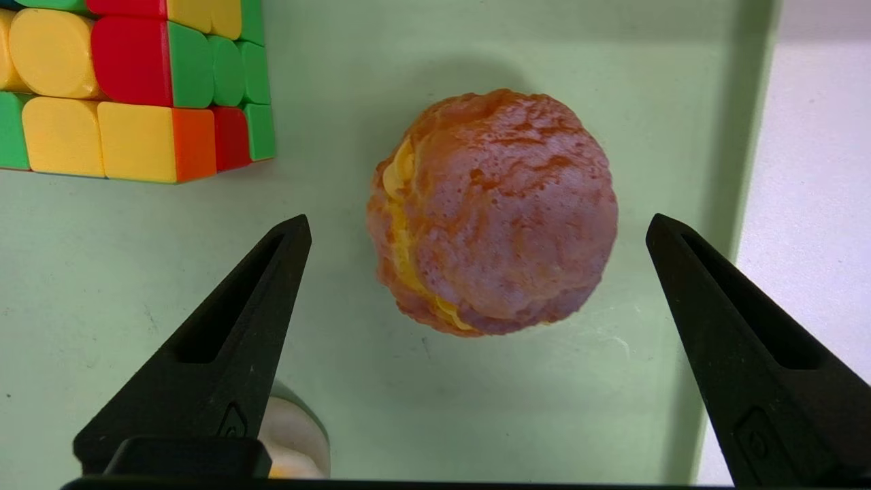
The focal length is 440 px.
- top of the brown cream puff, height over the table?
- ~5.6cm
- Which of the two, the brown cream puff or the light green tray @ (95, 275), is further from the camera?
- The light green tray
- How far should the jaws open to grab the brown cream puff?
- ~6.8cm
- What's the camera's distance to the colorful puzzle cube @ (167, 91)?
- ~10.2cm
